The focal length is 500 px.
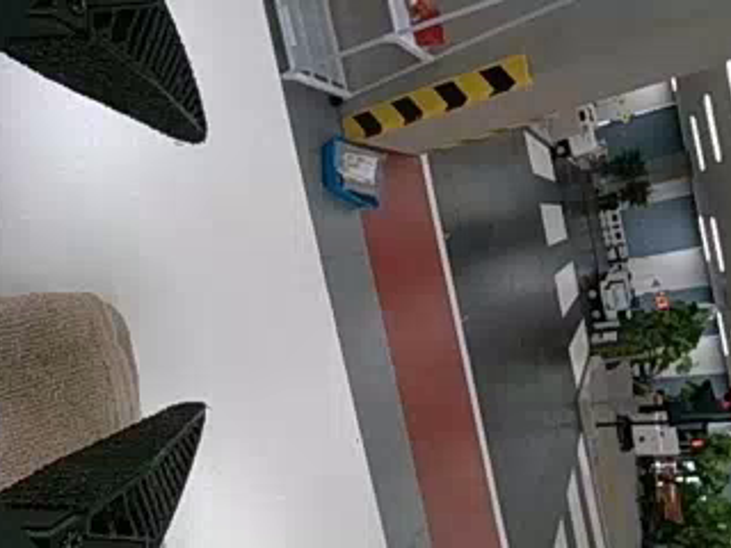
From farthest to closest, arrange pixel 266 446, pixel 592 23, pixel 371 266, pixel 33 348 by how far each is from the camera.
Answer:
pixel 371 266
pixel 592 23
pixel 266 446
pixel 33 348

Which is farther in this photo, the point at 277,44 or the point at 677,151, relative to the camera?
the point at 677,151

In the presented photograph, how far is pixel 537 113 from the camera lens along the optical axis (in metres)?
2.303

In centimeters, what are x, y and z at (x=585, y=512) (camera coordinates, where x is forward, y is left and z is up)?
(521.3, -241.1, -261.7)

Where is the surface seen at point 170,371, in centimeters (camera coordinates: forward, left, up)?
(28.6, 10.9, -5.5)

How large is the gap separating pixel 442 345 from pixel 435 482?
735mm

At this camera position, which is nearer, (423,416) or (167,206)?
(167,206)

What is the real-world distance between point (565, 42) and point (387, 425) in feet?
5.463

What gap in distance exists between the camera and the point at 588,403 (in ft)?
20.971

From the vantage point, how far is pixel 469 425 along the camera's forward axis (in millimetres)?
2956

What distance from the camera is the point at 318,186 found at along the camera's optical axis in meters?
1.940

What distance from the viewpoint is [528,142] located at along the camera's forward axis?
6.413m

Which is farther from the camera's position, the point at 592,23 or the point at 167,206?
the point at 592,23

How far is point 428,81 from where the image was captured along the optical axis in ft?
6.274

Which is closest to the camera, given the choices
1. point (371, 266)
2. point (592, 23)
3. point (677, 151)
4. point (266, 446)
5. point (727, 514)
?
point (266, 446)

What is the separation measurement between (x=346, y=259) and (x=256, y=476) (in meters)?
1.756

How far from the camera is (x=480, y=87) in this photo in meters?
1.844

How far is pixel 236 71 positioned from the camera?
0.371 metres

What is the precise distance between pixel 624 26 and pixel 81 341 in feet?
6.150

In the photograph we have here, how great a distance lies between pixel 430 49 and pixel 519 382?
2.978m

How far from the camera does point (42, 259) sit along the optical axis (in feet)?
0.786

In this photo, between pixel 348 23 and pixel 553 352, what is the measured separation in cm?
439.7

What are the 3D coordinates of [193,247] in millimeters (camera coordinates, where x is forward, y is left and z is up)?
(314, 106, 16)
